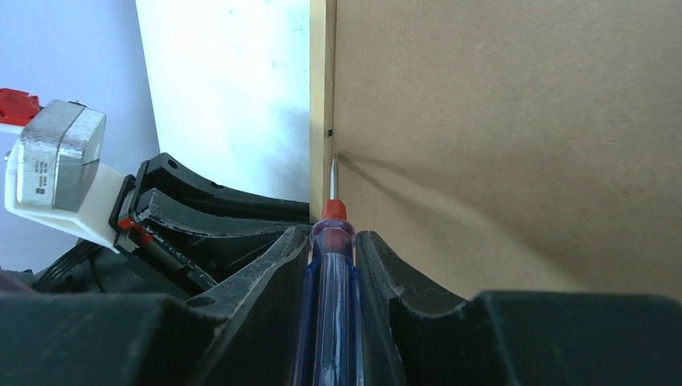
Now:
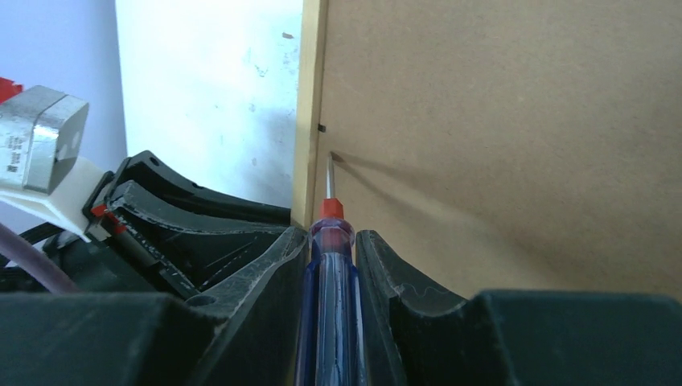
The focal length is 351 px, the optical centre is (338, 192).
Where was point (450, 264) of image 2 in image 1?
[519, 117]
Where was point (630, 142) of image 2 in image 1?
out of view
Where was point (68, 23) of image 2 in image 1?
out of view
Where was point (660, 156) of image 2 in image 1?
out of view
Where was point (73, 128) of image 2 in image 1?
moved
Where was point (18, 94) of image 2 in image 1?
moved
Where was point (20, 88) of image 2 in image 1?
moved
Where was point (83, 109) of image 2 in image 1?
moved
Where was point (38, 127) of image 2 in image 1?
moved
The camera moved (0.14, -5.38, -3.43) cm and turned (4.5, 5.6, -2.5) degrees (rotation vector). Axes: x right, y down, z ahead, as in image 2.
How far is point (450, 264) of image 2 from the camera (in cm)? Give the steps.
Same point in image 1: (519, 117)
Lens distortion: small
Corrected for the turn = (519, 117) rotated by (-4.5, -5.6, 2.5) degrees = (478, 155)
Shift in y = 155 − 264 = -109 px
Pixels from centre = 155 − 192 = -37 px
Depth = (focal length × move down − pixels from centre × move ahead) / shift = (351 × (-5.38) − (-37) × (-3.43)) / (-109) = (-1888.38 − 126.91) / (-109) = -2015.29 / (-109) = 18.5 cm
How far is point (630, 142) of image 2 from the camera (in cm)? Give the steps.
Same point in image 1: out of view, so can't triangulate
Depth ≈ 12.3 cm
